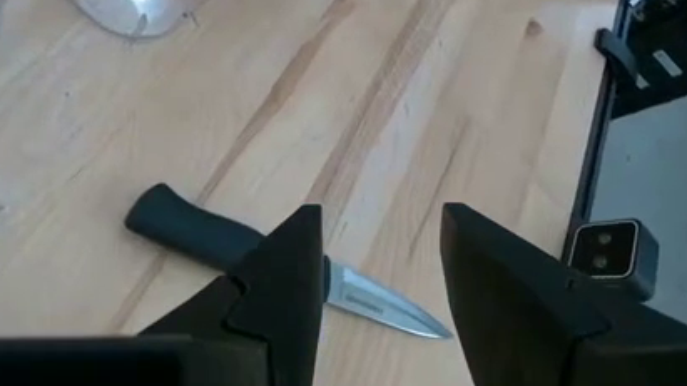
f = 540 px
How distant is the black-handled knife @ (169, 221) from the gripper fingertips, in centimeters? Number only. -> 14.5
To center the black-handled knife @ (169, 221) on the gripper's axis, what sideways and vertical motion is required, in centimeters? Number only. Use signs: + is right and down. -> -7.8, 6.1
